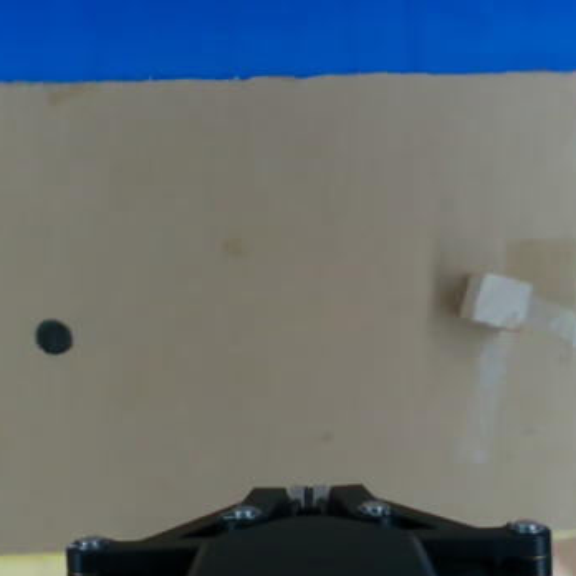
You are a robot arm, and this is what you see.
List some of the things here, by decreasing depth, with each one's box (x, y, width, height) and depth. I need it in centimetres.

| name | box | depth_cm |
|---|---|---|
| white wooden block | [460, 273, 73, 58] | 45.8 |
| black round disc | [35, 319, 38, 35] | 45.7 |

